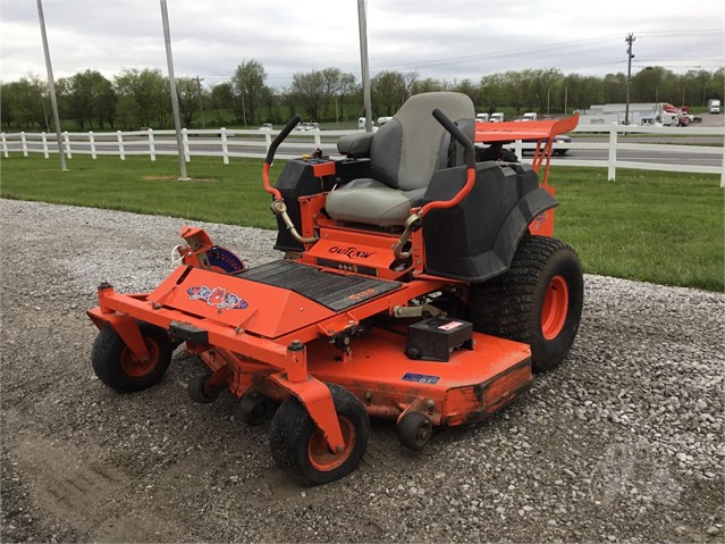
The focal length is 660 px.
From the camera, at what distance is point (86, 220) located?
9234mm

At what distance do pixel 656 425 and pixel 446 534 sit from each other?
133cm

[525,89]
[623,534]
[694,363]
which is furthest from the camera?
[525,89]

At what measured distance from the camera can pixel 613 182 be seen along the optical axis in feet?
37.8

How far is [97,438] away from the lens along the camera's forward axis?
126 inches

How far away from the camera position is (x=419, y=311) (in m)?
3.34

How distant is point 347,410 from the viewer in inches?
105

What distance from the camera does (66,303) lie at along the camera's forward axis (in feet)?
17.6

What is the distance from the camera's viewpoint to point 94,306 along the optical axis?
208 inches

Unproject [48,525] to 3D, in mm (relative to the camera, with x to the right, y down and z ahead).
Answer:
(-1202, 968, 2535)

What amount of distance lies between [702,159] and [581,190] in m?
8.57

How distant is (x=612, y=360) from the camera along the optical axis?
388cm

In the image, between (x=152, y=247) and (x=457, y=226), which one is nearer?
(x=457, y=226)

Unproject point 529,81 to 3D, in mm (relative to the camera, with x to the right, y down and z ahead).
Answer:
(10946, -12510, 43500)

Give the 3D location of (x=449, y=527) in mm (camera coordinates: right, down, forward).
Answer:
(318, 930, 2414)

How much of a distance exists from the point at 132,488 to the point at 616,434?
214 centimetres

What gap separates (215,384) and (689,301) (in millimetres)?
3537

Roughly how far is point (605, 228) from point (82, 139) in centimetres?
3386

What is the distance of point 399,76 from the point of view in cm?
1881

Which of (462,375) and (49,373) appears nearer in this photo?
(462,375)

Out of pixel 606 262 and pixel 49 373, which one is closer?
pixel 49 373

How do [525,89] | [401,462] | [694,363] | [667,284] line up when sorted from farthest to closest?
[525,89] → [667,284] → [694,363] → [401,462]

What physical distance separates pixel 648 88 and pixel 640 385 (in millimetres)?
65609
